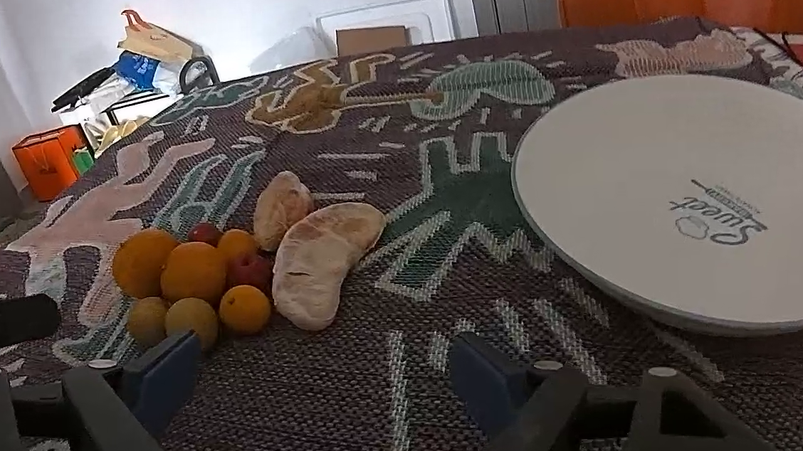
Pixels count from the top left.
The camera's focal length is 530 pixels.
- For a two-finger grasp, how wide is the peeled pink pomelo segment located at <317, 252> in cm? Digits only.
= 3.9
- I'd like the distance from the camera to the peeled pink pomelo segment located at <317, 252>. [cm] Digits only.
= 26.7
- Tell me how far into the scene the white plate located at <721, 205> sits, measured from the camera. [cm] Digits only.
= 21.4
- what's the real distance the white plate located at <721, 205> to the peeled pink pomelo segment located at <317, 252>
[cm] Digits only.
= 21.3
